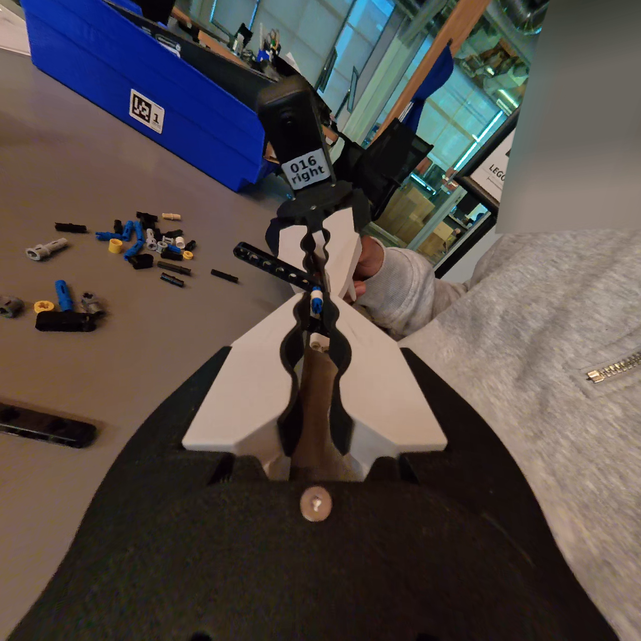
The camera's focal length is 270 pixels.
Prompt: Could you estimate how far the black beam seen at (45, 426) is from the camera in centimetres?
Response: 10.8 cm

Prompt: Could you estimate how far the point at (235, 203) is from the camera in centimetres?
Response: 36.6 cm

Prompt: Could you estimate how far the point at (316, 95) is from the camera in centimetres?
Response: 136.5 cm

